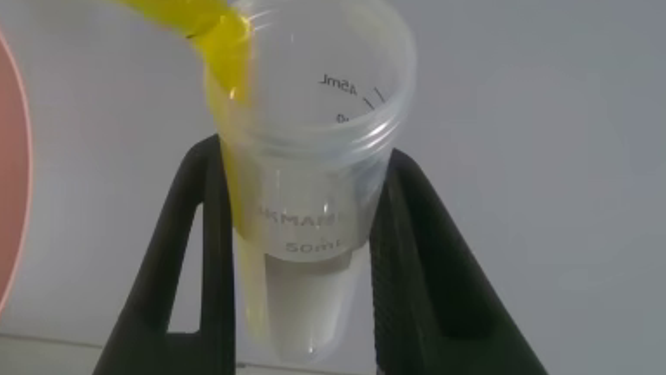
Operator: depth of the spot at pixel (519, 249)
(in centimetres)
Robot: 36 cm
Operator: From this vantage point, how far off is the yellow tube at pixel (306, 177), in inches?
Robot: 4 in
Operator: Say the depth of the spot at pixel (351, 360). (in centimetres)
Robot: 39 cm
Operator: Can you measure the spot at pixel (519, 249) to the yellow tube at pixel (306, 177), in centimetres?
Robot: 29 cm
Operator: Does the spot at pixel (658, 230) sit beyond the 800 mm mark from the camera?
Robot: No
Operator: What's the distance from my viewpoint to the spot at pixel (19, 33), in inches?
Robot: 11 in
